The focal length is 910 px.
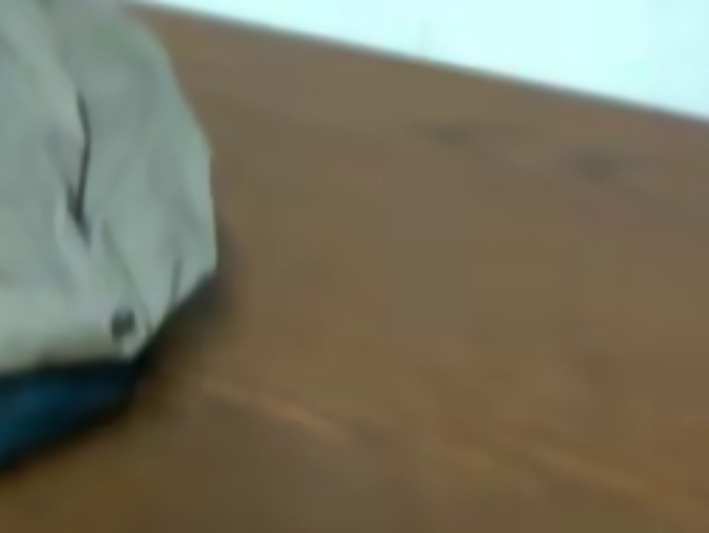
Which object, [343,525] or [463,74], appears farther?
[463,74]

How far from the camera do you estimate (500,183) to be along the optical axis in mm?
502

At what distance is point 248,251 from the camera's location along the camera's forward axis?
429 mm

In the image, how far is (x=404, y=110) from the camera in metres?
0.558

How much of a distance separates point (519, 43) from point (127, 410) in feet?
1.247

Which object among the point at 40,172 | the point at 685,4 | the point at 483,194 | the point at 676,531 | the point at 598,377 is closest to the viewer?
the point at 40,172

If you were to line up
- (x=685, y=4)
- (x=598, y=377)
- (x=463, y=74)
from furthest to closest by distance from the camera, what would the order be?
1. (x=463, y=74)
2. (x=685, y=4)
3. (x=598, y=377)

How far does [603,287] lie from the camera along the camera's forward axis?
438mm

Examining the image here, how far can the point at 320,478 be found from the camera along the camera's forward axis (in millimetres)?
331

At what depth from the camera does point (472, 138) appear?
0.539m

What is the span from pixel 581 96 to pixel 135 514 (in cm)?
41.9

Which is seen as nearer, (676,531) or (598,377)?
(676,531)

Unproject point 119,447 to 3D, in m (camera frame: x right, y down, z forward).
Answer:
(-0.083, 0.064, 0.330)

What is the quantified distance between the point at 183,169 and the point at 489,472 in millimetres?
158

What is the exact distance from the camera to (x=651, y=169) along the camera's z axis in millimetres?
538

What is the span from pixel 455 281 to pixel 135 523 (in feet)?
0.612

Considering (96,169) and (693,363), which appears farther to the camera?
(693,363)

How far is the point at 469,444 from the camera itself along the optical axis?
0.351 metres

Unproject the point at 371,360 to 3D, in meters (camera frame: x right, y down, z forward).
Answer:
(0.007, 0.038, 0.381)

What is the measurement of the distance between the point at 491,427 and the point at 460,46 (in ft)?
1.078

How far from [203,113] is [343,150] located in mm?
85

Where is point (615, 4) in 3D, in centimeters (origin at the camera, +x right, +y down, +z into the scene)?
(16.8, -16.8, 56.9)

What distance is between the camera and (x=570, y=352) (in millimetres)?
400
